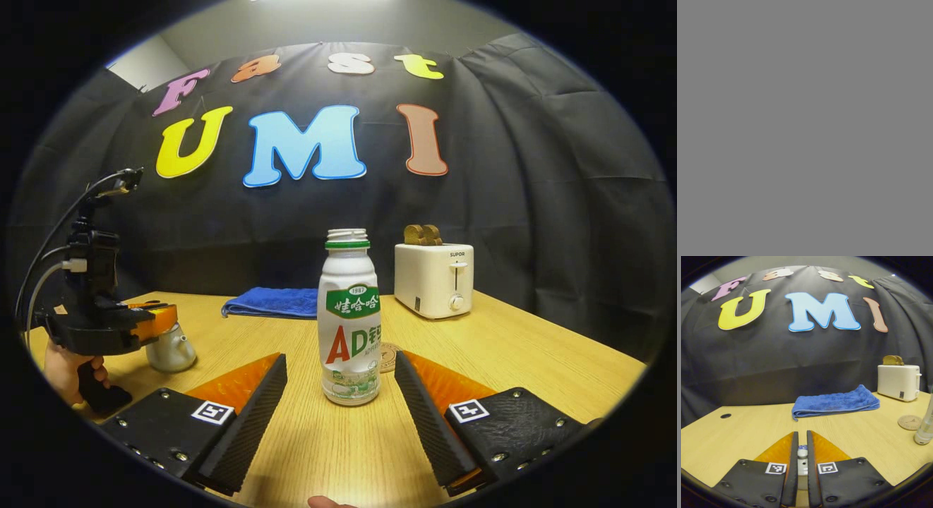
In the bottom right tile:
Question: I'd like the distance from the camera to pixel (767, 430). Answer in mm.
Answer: 310 millimetres

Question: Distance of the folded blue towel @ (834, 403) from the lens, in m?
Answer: 0.426 metres

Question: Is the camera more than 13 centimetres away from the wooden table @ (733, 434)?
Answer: yes

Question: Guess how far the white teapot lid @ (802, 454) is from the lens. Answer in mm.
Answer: 83 millimetres

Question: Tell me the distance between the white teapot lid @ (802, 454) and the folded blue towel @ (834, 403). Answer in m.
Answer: 0.361 metres

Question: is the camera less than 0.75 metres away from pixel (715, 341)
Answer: yes

